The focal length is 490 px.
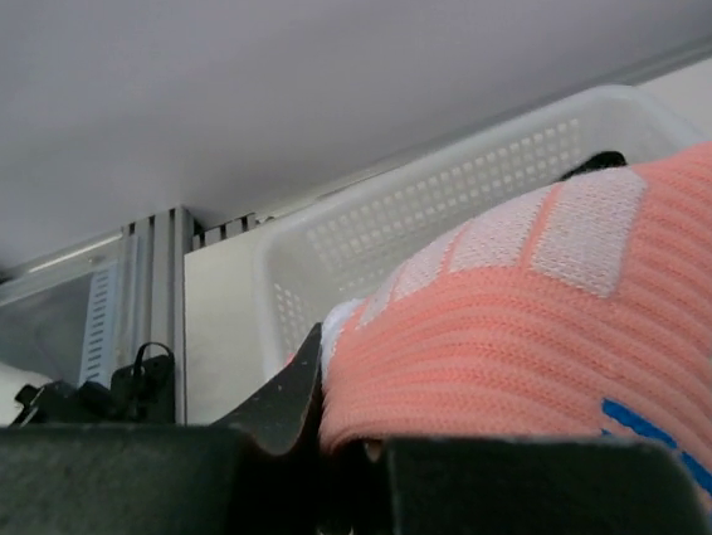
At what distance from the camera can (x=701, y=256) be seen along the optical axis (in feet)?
0.253

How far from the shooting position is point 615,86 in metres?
0.388

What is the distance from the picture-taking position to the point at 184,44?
1.525 feet

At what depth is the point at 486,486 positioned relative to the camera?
0.106 ft

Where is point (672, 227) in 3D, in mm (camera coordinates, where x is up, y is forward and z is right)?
(6, 78, 50)

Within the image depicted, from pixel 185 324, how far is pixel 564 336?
1.712ft

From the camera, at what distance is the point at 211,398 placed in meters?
0.480

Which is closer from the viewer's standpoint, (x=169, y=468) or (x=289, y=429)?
(x=169, y=468)

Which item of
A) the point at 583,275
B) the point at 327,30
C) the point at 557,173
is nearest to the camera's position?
the point at 583,275

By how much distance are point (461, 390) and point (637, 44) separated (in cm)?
64.4

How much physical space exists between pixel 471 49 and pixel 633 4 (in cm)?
17.6

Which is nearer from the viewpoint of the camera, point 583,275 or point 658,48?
point 583,275

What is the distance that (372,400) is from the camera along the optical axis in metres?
0.074

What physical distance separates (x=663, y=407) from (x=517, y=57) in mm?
561

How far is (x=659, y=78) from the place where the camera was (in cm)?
51.1

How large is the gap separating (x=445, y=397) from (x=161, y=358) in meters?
0.498

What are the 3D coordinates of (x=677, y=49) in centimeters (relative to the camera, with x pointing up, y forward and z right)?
(24.6, 55.5, 36.4)

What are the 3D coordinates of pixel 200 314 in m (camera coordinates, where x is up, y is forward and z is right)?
(-0.051, 0.536, -0.170)

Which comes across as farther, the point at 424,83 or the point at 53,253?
the point at 53,253

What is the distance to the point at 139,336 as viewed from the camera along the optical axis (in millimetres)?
540

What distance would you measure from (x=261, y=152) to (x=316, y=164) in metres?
0.071

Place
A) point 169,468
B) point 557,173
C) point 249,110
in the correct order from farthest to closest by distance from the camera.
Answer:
1. point 249,110
2. point 557,173
3. point 169,468

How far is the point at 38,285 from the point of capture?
63.8cm
